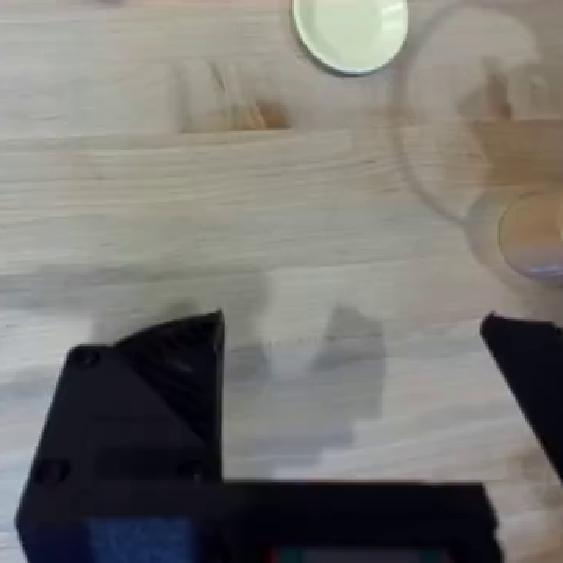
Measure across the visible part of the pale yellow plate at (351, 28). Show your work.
True span ≈ 7.4 cm
Edge pixels: (297, 37), (405, 37)
Apparent span = 405 - 297 = 108 px
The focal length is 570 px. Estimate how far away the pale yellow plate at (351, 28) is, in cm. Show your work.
Distance from the camera = focal length * true span / apparent span = 570 * 7.4 / 108 = 39.1 cm
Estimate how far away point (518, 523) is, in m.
0.395
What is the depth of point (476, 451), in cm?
39.1
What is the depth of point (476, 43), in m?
0.401
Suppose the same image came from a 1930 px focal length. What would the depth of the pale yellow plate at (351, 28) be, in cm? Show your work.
Distance from the camera = focal length * true span / apparent span = 1930 * 7.4 / 108 = 132.2 cm
